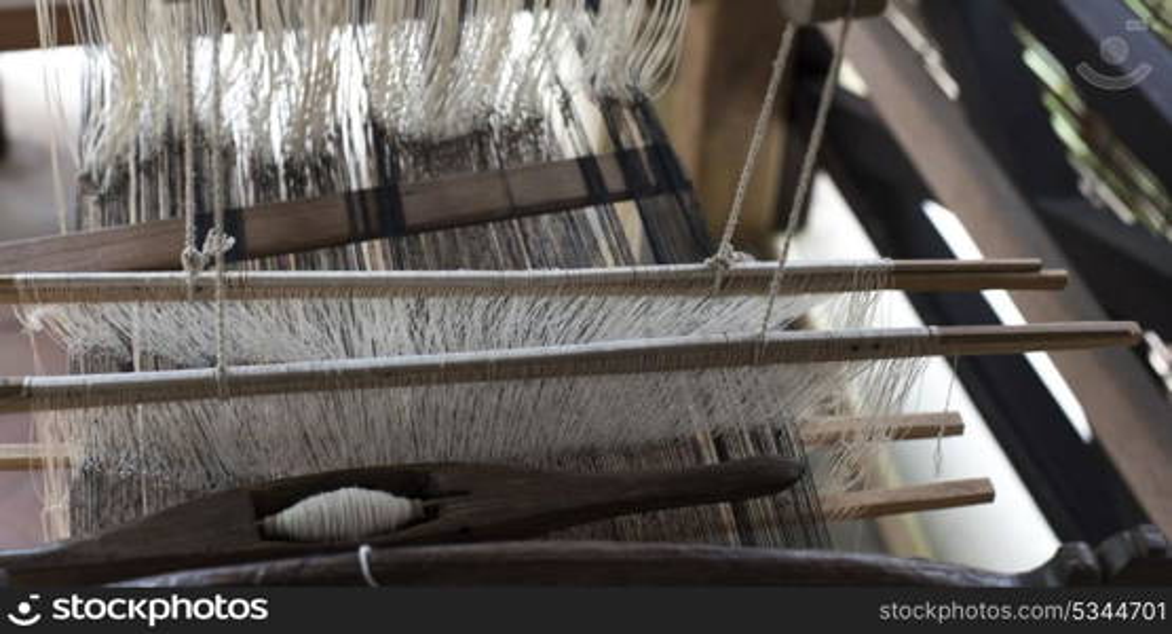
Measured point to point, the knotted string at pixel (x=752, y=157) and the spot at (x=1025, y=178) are 61 cm apart.
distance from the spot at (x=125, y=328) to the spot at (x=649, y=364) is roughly 33 cm
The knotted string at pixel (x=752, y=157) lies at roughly 121 cm from the camera.
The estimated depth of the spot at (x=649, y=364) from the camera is 125 cm.
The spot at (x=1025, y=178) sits 176 cm from the camera.
